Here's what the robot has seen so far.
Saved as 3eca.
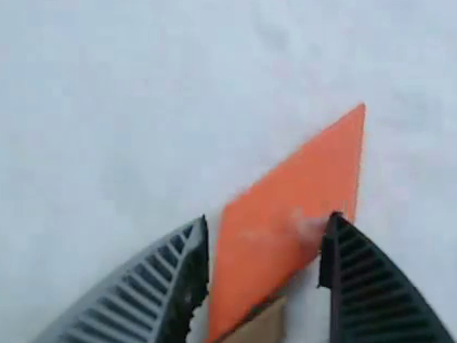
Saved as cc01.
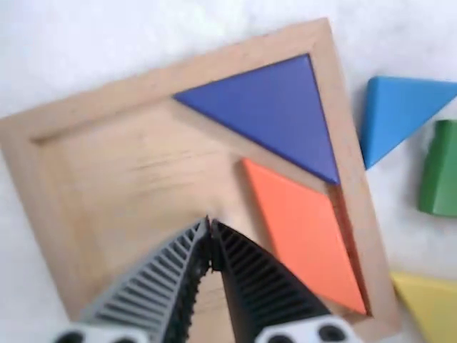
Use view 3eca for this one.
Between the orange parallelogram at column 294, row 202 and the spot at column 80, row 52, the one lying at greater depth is the spot at column 80, row 52.
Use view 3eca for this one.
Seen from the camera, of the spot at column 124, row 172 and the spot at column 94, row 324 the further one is the spot at column 124, row 172.
